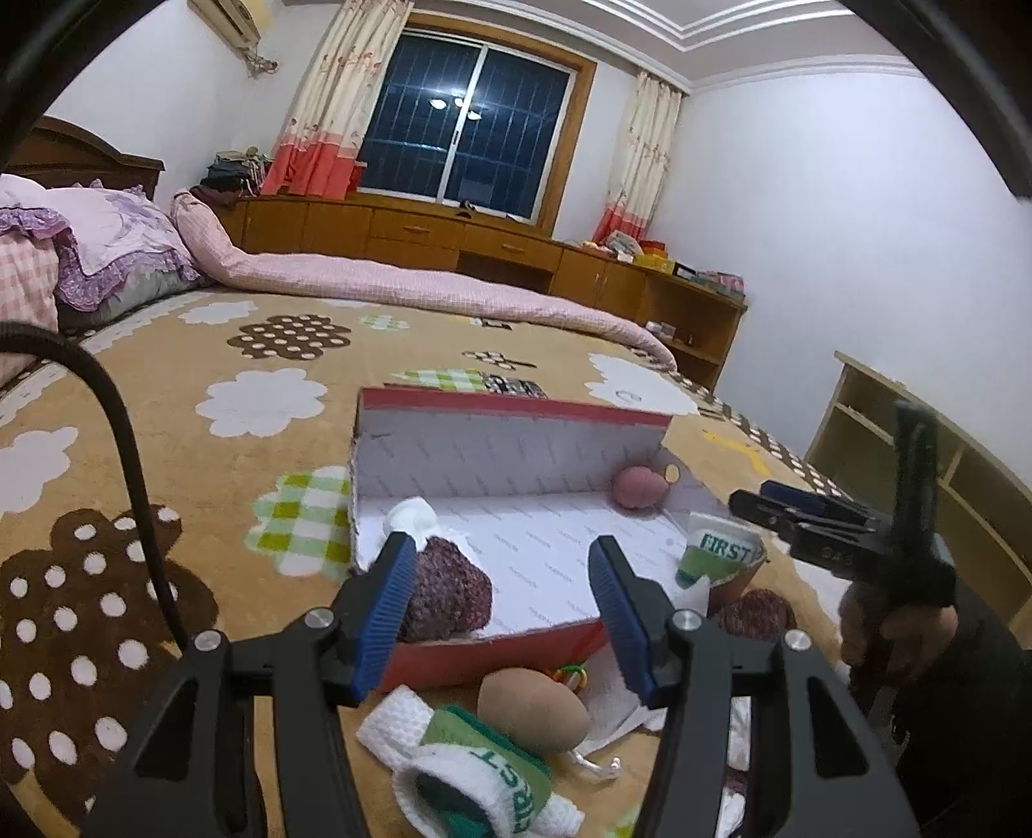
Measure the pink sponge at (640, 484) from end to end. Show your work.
True size ≈ 4.4 cm
Opposite edges: (627, 511), (649, 468)
Apparent size = √((649 − 627)² + (511 − 468)²) = 48 px
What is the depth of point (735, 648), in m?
0.07
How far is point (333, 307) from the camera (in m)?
0.79
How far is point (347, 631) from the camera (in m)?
0.07
